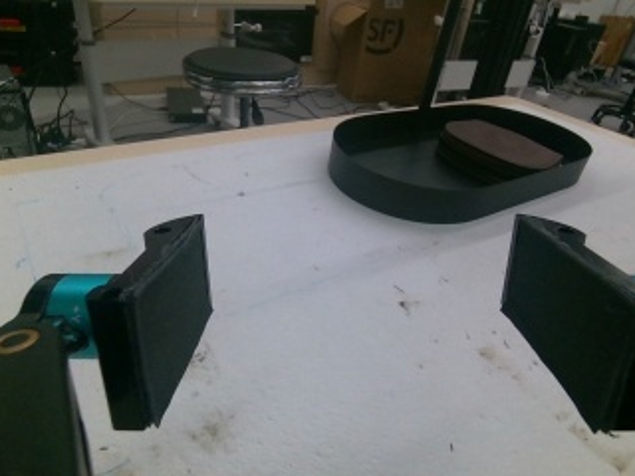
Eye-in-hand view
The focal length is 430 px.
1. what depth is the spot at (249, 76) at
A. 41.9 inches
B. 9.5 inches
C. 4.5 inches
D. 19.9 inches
A
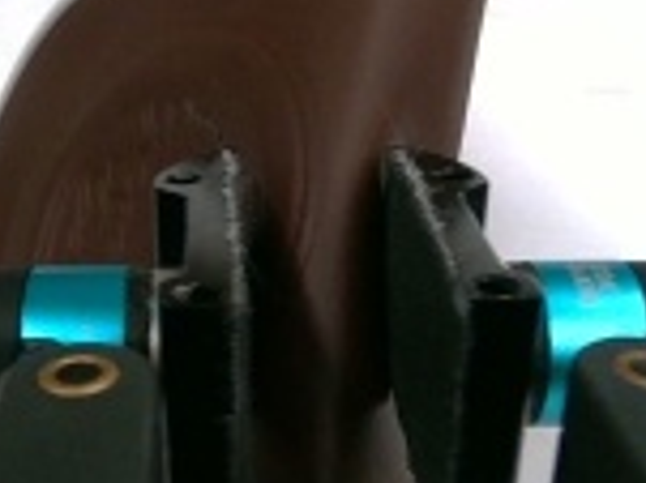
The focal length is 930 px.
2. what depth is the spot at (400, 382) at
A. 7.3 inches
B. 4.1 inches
B
